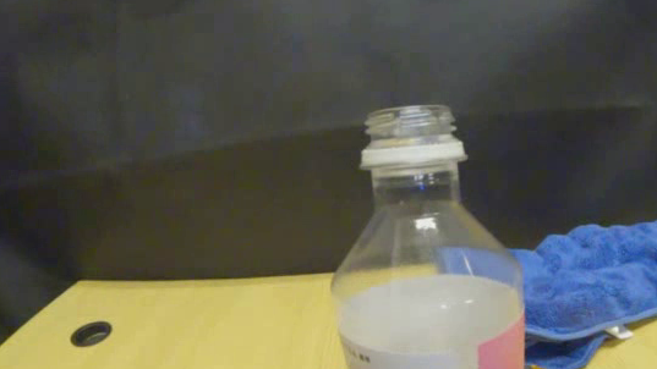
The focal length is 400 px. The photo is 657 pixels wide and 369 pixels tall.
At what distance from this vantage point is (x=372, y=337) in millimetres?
93

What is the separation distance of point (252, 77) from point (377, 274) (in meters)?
0.326

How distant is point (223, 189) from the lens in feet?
1.379

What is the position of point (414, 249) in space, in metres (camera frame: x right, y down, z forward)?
(0.022, 0.019, 0.098)

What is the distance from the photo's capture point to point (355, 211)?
1.356 feet

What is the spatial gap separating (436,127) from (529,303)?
235mm

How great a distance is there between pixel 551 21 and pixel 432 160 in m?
0.343

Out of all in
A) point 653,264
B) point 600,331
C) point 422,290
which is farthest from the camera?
point 653,264

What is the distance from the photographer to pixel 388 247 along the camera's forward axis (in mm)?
102

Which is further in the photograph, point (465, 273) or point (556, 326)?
point (556, 326)

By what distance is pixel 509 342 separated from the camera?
8.7cm

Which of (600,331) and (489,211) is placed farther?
(489,211)

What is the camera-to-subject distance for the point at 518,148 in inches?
14.25

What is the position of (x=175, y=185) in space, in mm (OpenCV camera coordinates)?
(-179, -1, 425)

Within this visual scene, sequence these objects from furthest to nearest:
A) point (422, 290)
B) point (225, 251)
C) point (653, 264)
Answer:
point (225, 251) > point (653, 264) > point (422, 290)

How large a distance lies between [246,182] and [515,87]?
301mm

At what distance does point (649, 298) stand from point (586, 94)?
0.823ft

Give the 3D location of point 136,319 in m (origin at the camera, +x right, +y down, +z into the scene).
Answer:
(-0.243, 0.173, 0.402)

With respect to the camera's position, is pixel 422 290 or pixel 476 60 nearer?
pixel 422 290

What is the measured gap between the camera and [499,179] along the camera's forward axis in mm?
374

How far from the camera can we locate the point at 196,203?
1.413 ft

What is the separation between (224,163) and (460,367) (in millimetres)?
366

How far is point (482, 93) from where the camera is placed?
1.144ft
